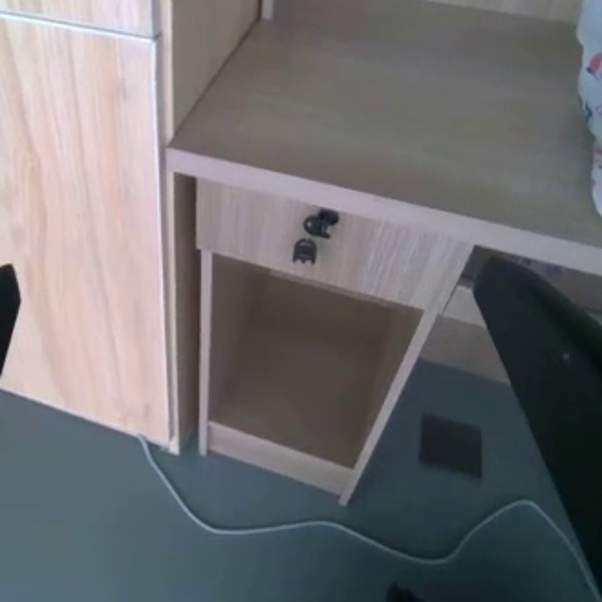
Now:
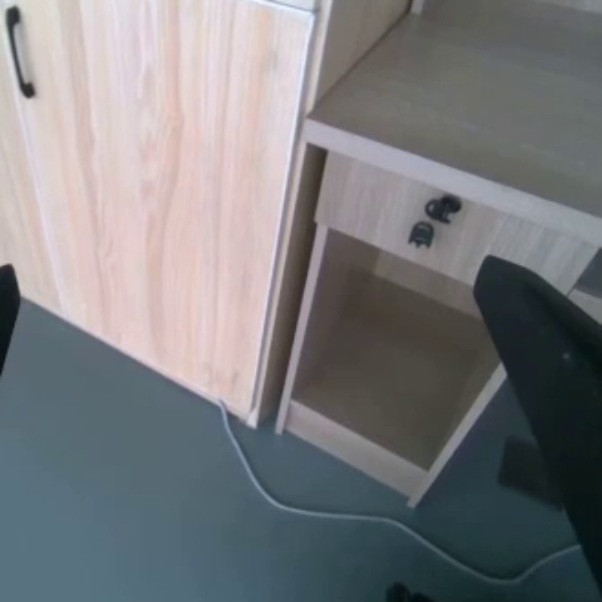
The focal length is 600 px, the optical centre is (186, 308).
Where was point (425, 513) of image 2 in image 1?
[356, 508]
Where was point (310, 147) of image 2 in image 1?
[177, 176]
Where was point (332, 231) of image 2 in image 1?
[216, 256]
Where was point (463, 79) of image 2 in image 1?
[322, 84]
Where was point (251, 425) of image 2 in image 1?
[174, 452]
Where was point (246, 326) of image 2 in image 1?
[148, 359]
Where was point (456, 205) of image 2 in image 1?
[333, 219]
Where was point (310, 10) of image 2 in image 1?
[149, 36]
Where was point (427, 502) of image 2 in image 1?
[357, 497]
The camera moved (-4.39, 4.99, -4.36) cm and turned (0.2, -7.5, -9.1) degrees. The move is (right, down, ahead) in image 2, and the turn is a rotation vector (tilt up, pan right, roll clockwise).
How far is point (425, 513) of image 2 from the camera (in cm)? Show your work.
Match in image 1: (356, 508)
Lens distortion: small
With the camera's turn undone = (356, 508) rotated by (-0.2, 7.5, 9.1) degrees = (408, 551)
Parallax in y = 551 - 513 = 38 px
Pixels from centre = 551 - 308 = 243 px
Depth = (focal length × move down - pixels from centre × move ahead) / parallax = (600 × 4.99 - 243 × (-4.36)) / 38 = (2994 - (-1059.48)) / 38 = 4053.48 / 38 = 106.7 cm
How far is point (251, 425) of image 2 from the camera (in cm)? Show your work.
Match in image 1: (174, 452)
Lens distortion: small
With the camera's turn undone = (174, 452) rotated by (-0.2, 7.5, 9.1) degrees = (230, 457)
Parallax in y = 457 - 425 = 32 px
Pixels from centre = 457 - 308 = 149 px
Depth = (focal length × move down - pixels from centre × move ahead) / parallax = (600 × 4.99 - 149 × (-4.36)) / 32 = (2994 - (-649.64)) / 32 = 3643.64 / 32 = 113.9 cm
